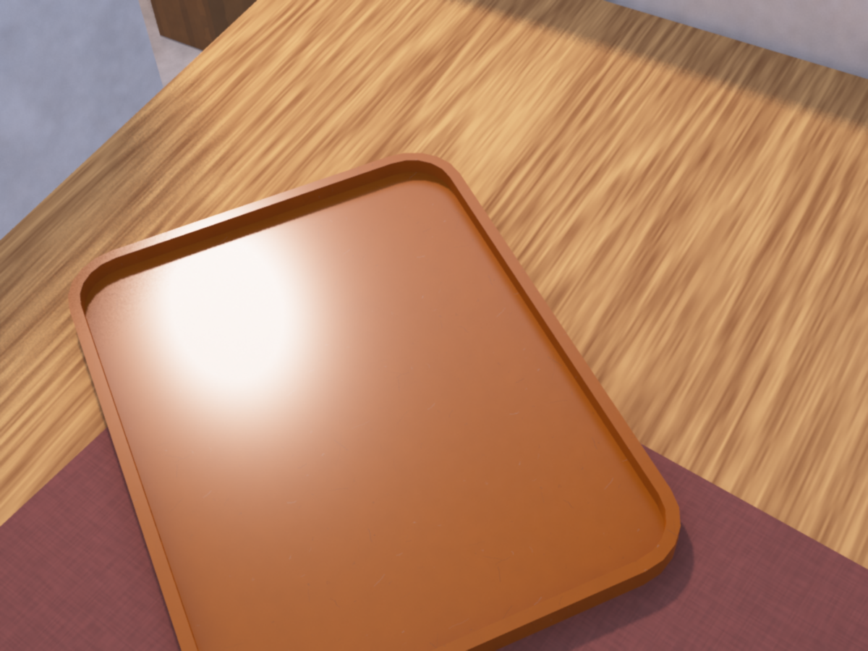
The camera is separated from the tray located at (363, 424) by 0.55 m.
Ranking the spot at pixel (574, 566) and the spot at pixel (424, 222) by depth, the farther comes out as the spot at pixel (424, 222).
The camera sees the spot at pixel (746, 172) at a depth of 0.65 m.
The distance from the camera to the spot at pixel (104, 276) is 0.62 m.
